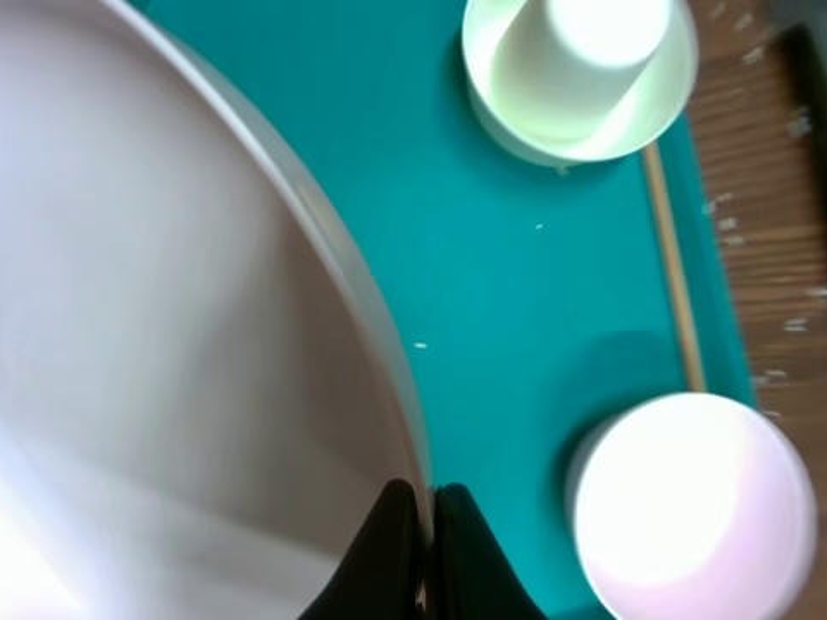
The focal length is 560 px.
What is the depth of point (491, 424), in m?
0.304
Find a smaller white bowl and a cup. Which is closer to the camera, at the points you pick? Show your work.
Smaller white bowl: pixel (691, 507), depth ≈ 30.3 cm
Cup: pixel (581, 43), depth ≈ 23.6 cm
Comparison: 23.6 < 30.3
Answer: cup
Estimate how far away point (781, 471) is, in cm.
27.4
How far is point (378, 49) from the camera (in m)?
0.314
